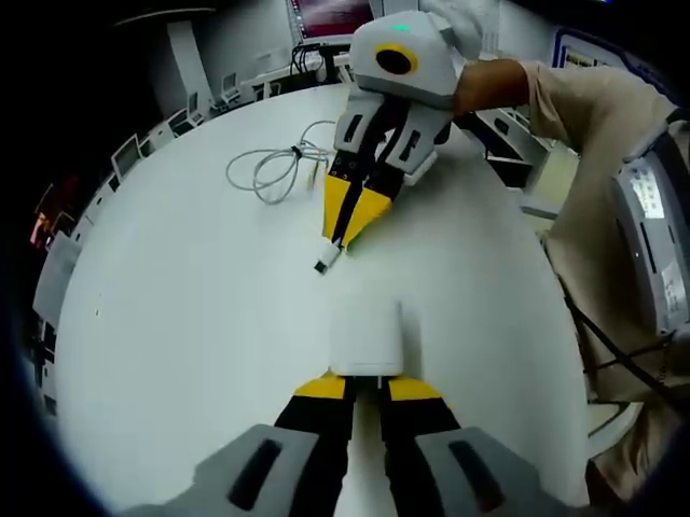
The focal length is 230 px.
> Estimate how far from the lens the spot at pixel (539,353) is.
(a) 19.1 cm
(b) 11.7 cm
(b) 11.7 cm
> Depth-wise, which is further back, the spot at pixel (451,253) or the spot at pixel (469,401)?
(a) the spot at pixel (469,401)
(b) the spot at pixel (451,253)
(b) the spot at pixel (451,253)
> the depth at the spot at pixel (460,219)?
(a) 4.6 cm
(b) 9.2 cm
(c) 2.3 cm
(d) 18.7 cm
(d) 18.7 cm
